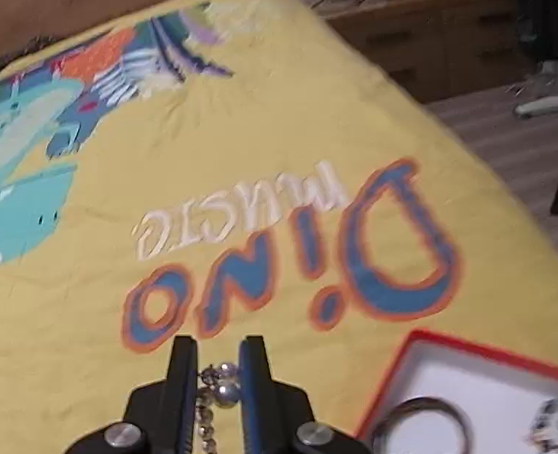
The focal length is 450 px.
Ranking the spot at pixel (188, 131) and the spot at pixel (476, 192) by distance from the camera, which comes out farther? -> the spot at pixel (188, 131)
Depth to the spot at pixel (59, 284), please. -> The spot at pixel (59, 284) sits about 20.8 inches away.
Compared to the spot at pixel (537, 263), how much farther from the lens is the spot at pixel (87, 159)? -> By about 15.5 inches.
How far off is the spot at pixel (102, 406) from whoever took this picture? -> Roughly 14.9 inches from the viewpoint.
Where along the depth axis is the spot at pixel (70, 346), counting from the camera? -> 17.6 inches or so.
